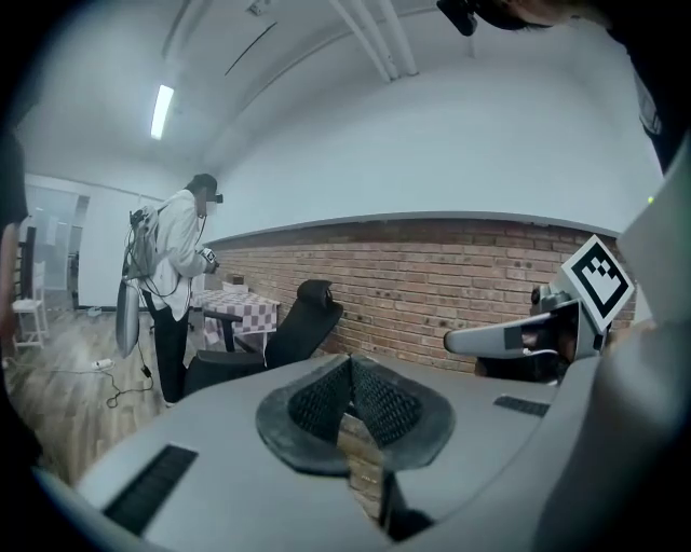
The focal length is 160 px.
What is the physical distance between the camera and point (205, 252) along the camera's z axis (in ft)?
3.010

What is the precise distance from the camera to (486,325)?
0.695 m

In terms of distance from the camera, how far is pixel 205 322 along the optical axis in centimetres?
86.1

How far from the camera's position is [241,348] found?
1.754 m

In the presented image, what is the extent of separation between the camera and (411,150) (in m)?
0.805

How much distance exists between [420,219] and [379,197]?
0.912 feet

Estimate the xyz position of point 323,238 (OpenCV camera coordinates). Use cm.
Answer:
(-18.4, -27.9, 125.2)

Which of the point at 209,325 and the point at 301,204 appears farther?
the point at 301,204

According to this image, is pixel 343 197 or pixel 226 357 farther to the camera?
pixel 343 197

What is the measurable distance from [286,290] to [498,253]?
5.122ft

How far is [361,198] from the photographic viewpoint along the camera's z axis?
95.6cm

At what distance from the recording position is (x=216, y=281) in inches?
92.68

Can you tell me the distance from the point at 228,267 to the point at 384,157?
2.432m

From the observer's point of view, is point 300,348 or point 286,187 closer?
point 300,348

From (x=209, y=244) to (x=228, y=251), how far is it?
2.698 ft

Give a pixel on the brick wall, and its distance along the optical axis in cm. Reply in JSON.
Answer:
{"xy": [432, 281], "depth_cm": 85.9}

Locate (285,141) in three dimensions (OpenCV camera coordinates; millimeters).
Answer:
(-668, -1452, 1430)

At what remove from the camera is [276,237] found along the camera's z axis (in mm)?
1545
